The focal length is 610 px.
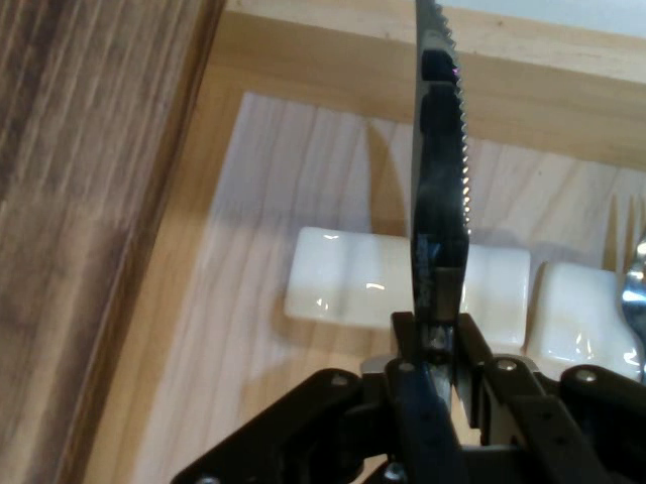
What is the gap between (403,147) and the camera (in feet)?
0.968

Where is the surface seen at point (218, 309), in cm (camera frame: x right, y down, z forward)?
(-5.2, 3.4, 30.2)

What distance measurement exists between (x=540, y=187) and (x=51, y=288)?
0.207 metres

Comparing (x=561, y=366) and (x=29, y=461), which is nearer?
(x=29, y=461)

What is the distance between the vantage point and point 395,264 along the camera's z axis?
0.886ft

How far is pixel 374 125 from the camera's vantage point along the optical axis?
299 mm

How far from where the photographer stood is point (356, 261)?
274mm

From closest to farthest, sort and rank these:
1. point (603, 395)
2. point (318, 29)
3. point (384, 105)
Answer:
point (603, 395)
point (318, 29)
point (384, 105)

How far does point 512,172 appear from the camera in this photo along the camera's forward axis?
0.930ft

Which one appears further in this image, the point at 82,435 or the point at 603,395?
the point at 82,435

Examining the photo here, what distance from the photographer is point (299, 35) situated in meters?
0.229

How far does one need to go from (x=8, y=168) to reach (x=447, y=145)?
149 millimetres

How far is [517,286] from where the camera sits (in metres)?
0.258

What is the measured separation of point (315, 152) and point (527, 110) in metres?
0.105

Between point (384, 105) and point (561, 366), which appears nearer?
point (561, 366)

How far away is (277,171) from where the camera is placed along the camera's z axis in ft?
1.005

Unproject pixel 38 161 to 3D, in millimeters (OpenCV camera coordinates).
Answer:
(-95, -27, 206)

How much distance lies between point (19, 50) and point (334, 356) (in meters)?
0.180

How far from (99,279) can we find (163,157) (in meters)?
0.045

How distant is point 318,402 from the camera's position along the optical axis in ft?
0.412

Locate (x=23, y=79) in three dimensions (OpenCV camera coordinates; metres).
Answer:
(-0.103, -0.056, 0.213)

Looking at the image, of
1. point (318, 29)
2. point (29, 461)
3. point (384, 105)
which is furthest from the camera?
point (384, 105)

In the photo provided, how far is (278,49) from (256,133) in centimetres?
6.9
